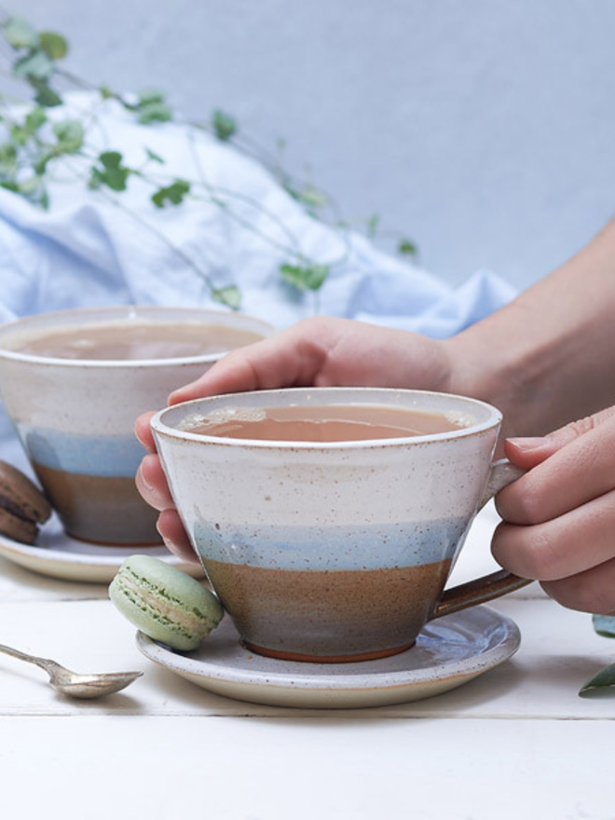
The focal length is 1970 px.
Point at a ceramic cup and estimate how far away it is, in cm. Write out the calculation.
Location: (335, 522)
Opposite edges: (182, 516), (523, 580)
Span in the image = √((523 − 182)² + (580 − 516)²) = 347 px
Real span ≈ 12.8 cm
Distance from the camera = focal length × real span / span in the image = 1970 × 12.8 / 347 = 72.7 cm
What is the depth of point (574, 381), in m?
1.013
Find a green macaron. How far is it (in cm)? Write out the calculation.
Location: (165, 602)
Opposite edges: (116, 573), (211, 630)
Span in the image = √((211 − 116)² + (630 − 573)²) = 111 px
Real span ≈ 4.2 cm
Distance from the camera = focal length × real span / span in the image = 1970 × 4.2 / 111 = 74.5 cm
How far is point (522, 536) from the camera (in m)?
0.749
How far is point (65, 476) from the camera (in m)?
0.942
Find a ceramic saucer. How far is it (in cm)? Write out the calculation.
Location: (347, 681)
Opposite edges: (145, 656), (514, 650)
Span in the image = √((514 − 145)² + (656 − 650)²) = 369 px
Real span ≈ 13.7 cm
Distance from the camera = focal length × real span / span in the image = 1970 × 13.7 / 369 = 73.1 cm
